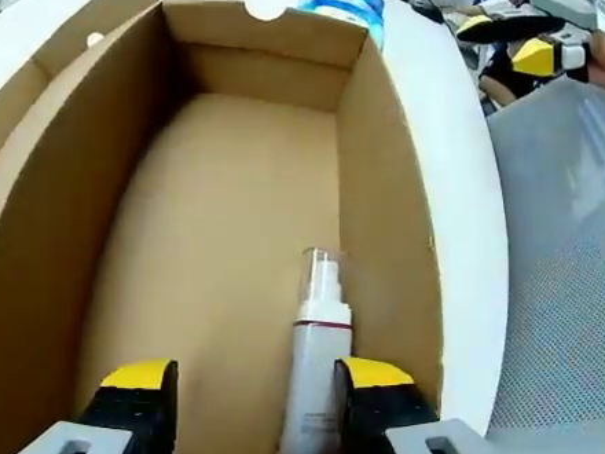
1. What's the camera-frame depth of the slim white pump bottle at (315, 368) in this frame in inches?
4.8 inches
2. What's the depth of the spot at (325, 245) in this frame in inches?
7.2 inches
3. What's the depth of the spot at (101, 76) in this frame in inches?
4.2 inches
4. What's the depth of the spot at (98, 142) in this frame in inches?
4.8 inches
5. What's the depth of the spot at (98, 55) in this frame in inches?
4.1 inches
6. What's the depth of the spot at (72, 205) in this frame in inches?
4.2 inches
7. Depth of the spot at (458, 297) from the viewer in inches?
7.7 inches
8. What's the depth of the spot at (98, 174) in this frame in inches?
5.0 inches
